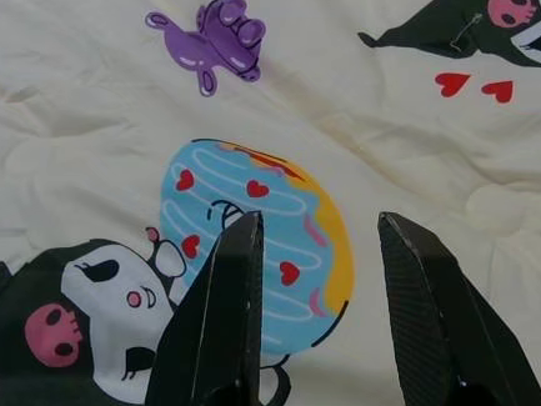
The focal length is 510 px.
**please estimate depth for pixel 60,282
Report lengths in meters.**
The depth is 0.326m.

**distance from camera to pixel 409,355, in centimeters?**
Pixel 409,355 sits about 9.2cm away.

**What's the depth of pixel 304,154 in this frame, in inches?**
I'd say 14.2in.

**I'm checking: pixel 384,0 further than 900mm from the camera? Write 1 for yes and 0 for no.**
0

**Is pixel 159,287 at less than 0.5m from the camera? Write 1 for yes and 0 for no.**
1

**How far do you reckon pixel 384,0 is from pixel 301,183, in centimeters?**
I'd say 19.0cm.

